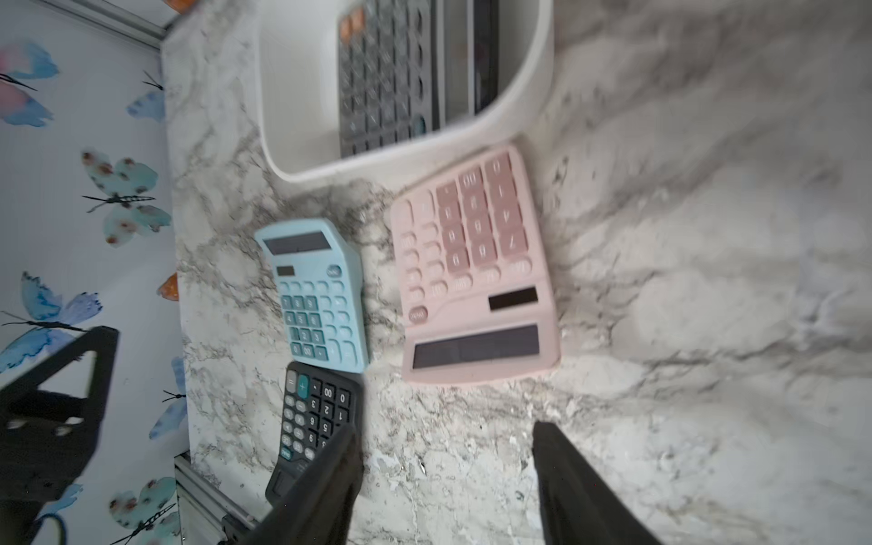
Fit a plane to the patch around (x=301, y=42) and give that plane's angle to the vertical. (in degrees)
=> 5
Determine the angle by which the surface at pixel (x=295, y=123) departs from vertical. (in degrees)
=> 13
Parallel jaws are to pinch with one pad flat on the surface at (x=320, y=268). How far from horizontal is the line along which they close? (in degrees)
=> 78
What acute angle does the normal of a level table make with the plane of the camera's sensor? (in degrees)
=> 58
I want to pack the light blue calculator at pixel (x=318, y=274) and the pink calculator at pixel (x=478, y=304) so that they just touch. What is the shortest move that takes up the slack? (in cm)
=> 4.8
